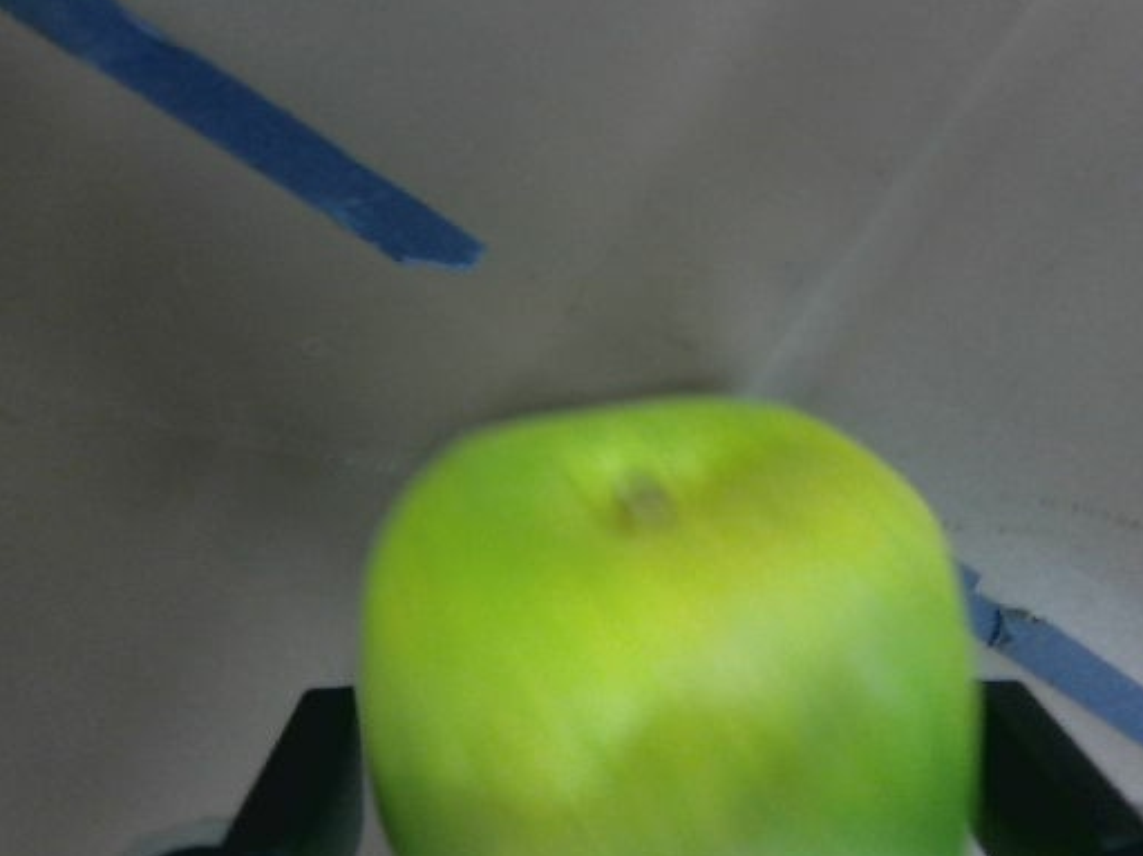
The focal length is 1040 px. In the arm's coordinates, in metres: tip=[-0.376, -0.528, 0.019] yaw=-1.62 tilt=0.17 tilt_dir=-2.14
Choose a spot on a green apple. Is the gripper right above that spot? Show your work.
Green apple: pixel (669, 658)
Where the gripper would land: (656, 708)
Offset right in the picture ≈ -0.001 m
Offset up in the picture ≈ 0.017 m
Picture right, in the arm's axes = (cos(yaw), sin(yaw)) = (cos(-1.62), sin(-1.62)) = (-0.049, -0.999)
Picture up, in the arm's axes = (-sin(yaw), cos(yaw)) = (0.999, -0.049)
Move = offset right × picture right + offset up × picture up = -0.001 × (-0.049, -0.999) + 0.017 × (0.999, -0.049) = (0.017, 0.000) m
Goal = tip + move = (-0.376, -0.528) + (0.017, 0.000) = (-0.359, -0.528) m
Length of the move = √(0.017² + 0.000²) = 0.017 m
Lined up (within 0.02 m)? 0.017 < 0.02, so yes
